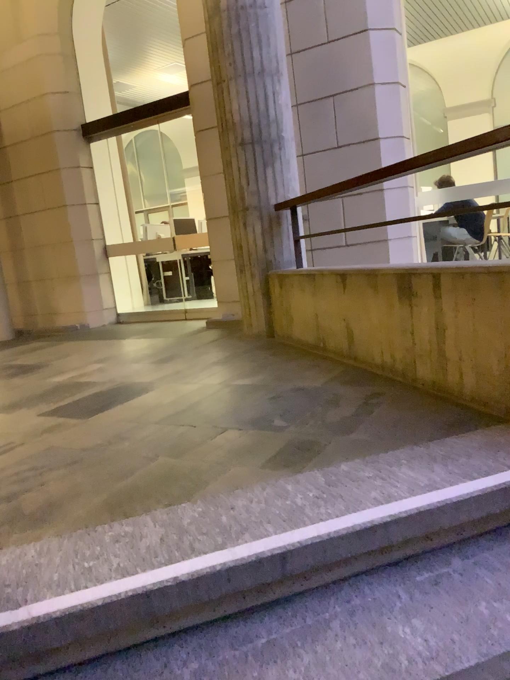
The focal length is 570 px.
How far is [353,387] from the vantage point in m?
2.53

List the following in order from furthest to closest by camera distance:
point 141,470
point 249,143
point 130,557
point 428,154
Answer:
point 249,143 > point 428,154 > point 141,470 > point 130,557

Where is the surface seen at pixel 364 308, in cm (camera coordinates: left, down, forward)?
(-54, -12, 279)

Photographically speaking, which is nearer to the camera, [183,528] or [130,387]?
[183,528]

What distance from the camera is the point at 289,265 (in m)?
3.94

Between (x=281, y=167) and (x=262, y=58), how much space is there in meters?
0.72

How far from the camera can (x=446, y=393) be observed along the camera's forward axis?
2.23 metres

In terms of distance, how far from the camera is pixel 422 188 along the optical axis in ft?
16.2

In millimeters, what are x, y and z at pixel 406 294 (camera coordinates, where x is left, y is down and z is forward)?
(-646, -160, 2398)

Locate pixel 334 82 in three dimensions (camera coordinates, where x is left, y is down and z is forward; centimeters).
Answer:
(-63, -195, 441)

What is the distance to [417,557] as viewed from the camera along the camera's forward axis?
1424 millimetres

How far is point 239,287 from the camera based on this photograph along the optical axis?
4285 mm

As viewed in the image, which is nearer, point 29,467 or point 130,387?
point 29,467

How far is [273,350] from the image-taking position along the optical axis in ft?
11.8

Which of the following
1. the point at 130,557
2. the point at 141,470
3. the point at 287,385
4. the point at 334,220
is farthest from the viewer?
the point at 334,220

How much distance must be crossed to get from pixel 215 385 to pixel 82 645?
5.65 ft

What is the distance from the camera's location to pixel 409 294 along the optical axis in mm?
2379

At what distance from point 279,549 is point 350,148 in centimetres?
379

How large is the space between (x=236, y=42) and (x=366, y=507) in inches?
134

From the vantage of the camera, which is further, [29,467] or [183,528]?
[29,467]

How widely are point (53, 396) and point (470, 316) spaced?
2.18 metres

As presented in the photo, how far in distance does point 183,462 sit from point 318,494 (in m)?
0.54

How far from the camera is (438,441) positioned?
179cm
